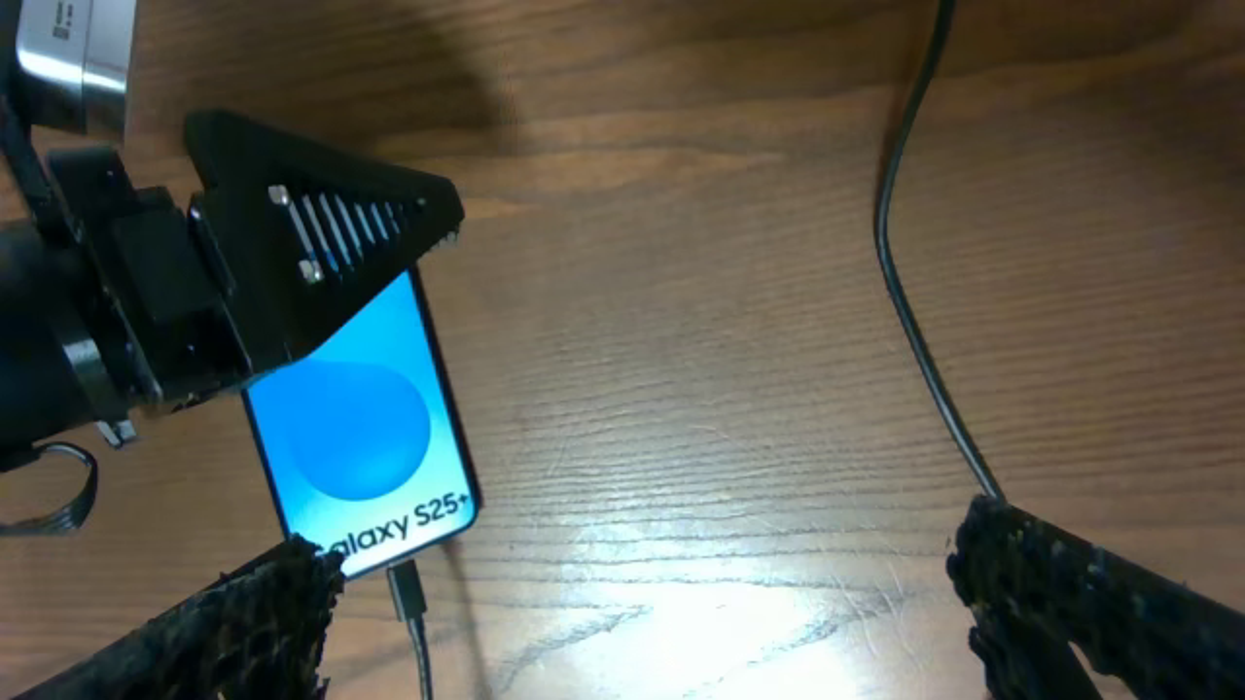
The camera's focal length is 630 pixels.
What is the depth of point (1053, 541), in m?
0.08
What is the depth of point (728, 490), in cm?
26.5
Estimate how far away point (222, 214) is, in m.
0.15
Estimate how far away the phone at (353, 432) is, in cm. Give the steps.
Real size ≈ 9.1 cm
Endpoints: (263, 459), (452, 403)
Apparent size = √((452 − 263)² + (459 − 403)²) = 197 px
Depth = focal length × real size ÷ apparent size = 630 × 9.1 ÷ 197 = 29.1 cm
